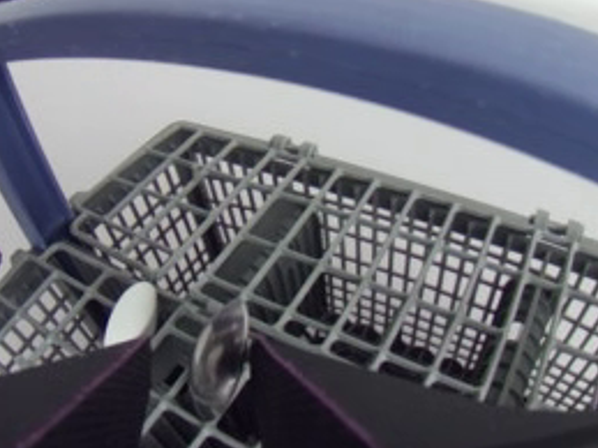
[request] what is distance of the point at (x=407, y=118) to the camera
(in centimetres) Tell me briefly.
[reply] From the lens, the point at (x=407, y=118) is about 39.7 cm away.
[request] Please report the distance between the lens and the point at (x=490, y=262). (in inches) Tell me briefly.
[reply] The range from the camera to the point at (x=490, y=262) is 6.0 in.
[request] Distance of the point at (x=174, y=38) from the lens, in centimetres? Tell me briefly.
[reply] The camera is separated from the point at (x=174, y=38) by 6.9 cm.
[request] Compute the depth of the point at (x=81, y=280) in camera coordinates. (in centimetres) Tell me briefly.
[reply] The distance from the camera to the point at (x=81, y=280) is 16.8 cm.
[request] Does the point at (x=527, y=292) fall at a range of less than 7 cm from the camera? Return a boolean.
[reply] false
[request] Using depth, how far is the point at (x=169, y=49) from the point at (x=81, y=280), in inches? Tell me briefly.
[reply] The point at (x=169, y=49) and the point at (x=81, y=280) are 4.8 in apart.
